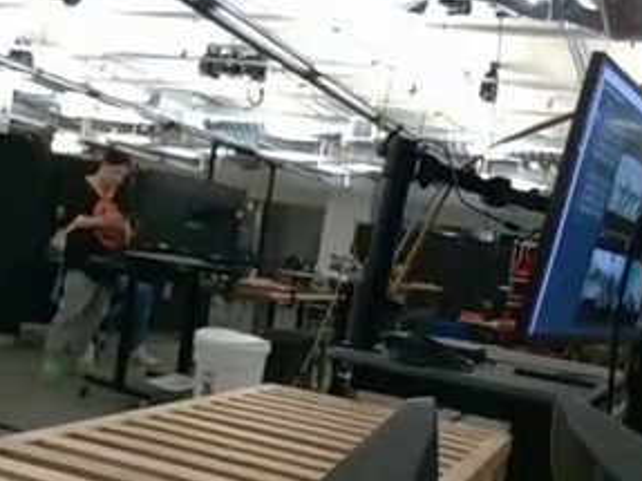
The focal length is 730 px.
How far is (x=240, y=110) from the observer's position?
5.704 m

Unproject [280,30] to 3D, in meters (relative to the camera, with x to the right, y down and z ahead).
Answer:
(-0.264, -1.502, 5.455)

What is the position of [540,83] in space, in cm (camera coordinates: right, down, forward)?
(152.3, -108.5, 495.3)

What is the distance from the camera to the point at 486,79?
4.968 meters

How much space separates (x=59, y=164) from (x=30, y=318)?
45.53 inches

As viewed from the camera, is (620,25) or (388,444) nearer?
(388,444)

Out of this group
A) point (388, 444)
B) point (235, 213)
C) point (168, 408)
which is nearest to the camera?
point (388, 444)

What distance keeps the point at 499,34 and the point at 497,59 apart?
181 mm

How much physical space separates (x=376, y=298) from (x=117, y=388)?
385.6cm

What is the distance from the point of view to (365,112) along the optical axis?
16.964 feet

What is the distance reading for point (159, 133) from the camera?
5841 mm

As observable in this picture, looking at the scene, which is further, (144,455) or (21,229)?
(21,229)

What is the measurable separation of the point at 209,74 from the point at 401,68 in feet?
4.693

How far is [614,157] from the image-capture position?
1127 millimetres

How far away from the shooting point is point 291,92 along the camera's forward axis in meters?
5.553

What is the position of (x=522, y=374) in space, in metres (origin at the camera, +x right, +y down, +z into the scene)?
(0.362, 0.241, 1.255)

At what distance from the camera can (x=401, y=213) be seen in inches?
52.49

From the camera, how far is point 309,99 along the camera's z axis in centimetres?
553.5

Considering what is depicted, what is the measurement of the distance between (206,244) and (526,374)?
4008mm

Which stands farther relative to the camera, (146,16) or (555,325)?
(146,16)

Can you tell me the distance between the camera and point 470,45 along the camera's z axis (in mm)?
5069

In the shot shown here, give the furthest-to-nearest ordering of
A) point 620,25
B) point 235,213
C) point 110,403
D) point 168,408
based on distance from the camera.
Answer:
point 235,213 → point 110,403 → point 620,25 → point 168,408

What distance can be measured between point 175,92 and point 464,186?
4751mm
